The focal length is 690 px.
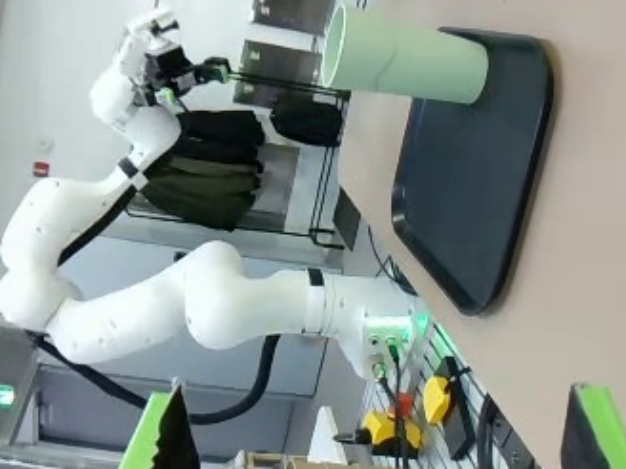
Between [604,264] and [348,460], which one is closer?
[604,264]

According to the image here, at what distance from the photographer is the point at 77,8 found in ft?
13.607

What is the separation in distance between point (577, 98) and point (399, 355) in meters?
0.712

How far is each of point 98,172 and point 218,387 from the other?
168.7 cm

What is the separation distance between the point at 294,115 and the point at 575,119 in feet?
13.193

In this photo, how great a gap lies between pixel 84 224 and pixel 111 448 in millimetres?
4684

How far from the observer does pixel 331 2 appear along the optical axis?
4430mm

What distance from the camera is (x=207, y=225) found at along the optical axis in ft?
15.023

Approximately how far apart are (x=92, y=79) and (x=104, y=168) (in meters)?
0.611

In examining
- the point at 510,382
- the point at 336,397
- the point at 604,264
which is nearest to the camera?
the point at 604,264

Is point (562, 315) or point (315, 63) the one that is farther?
point (315, 63)

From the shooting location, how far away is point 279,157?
484.7 cm

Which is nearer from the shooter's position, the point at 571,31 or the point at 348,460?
the point at 571,31

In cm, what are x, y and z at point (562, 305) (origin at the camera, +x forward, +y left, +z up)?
(49.9, -18.8, -5.5)

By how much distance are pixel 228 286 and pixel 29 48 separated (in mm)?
3796

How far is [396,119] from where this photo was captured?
984 millimetres

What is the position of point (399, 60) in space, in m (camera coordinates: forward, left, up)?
(0.652, -0.083, 0.169)

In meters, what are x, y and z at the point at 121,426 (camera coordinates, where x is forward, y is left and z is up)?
(5.276, 1.548, -1.534)

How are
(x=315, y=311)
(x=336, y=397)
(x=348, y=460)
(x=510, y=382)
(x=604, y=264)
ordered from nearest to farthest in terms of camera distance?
(x=604, y=264) < (x=510, y=382) < (x=315, y=311) < (x=348, y=460) < (x=336, y=397)

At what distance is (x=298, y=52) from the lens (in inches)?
177.77

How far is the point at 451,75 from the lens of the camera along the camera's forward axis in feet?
2.203

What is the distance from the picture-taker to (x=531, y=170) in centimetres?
55.9

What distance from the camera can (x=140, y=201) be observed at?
4.475 metres
